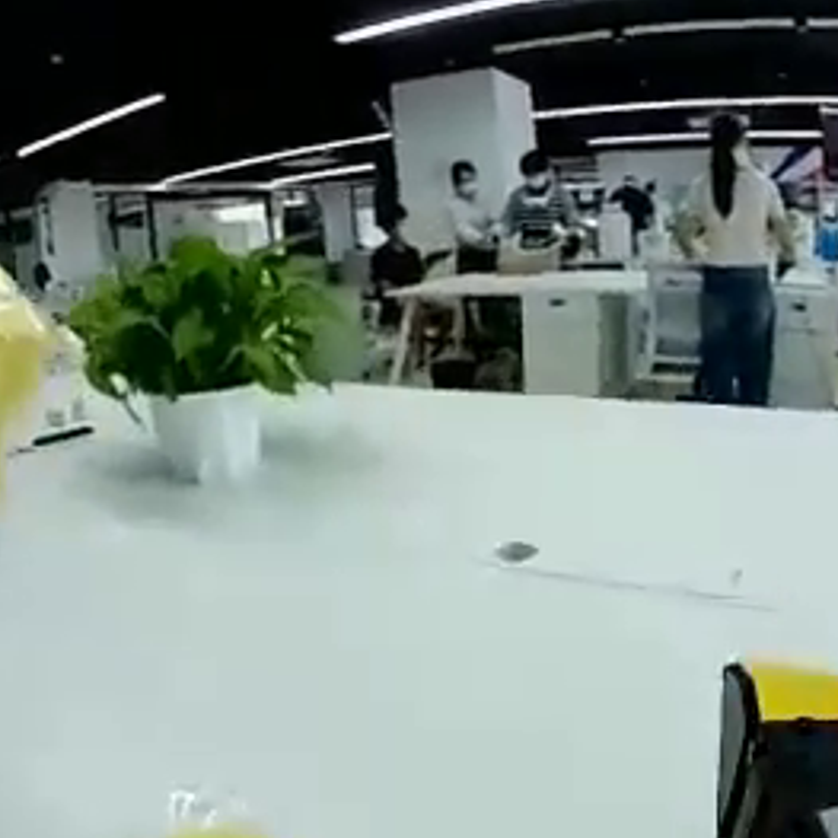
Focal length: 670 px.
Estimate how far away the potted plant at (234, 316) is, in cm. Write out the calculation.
True size ≈ 26.4 cm
Edges: (147, 404), (289, 262)
Size in pixels = sqrt((289 - 147)^2 + (404 - 262)^2) = 201 px
Distance from the camera = focal length * true size / size in pixels = 670 * 26.4 / 201 = 88.0 cm
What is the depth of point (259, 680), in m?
0.455
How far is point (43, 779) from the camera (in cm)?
34.6
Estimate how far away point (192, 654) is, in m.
0.493
